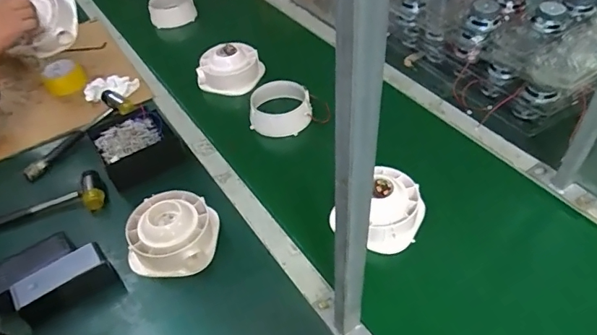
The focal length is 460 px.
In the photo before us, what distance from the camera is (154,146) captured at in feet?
2.757

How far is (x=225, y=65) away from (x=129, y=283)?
1.671 ft

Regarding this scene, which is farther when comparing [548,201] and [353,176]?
[548,201]

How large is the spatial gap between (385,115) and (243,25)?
0.444 m

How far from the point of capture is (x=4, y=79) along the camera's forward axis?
109.3cm

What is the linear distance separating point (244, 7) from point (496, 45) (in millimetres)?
687

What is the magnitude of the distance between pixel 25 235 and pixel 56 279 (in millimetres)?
191

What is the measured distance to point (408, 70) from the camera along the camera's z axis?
103.1 centimetres

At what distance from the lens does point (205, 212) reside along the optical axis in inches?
29.17

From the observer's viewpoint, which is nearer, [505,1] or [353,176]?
[353,176]

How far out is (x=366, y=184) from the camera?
16.63 inches

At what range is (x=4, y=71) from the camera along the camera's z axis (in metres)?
1.106

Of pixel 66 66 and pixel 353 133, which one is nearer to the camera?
pixel 353 133

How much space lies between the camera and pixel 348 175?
401 millimetres

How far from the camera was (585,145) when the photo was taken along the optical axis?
677mm

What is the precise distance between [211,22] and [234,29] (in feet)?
0.238

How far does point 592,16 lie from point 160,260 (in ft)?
2.864

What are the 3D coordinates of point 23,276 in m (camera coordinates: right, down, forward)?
(-0.392, 0.155, 0.660)

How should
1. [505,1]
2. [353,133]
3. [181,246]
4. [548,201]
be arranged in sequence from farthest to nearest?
[505,1] > [548,201] > [181,246] > [353,133]

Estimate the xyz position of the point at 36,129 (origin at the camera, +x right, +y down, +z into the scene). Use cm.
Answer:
(-55.0, -8.0, 97.1)

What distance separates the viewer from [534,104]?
827mm

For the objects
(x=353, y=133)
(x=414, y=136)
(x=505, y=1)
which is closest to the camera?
(x=353, y=133)

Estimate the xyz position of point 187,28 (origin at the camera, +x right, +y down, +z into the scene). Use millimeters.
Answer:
(-301, -377, 1255)
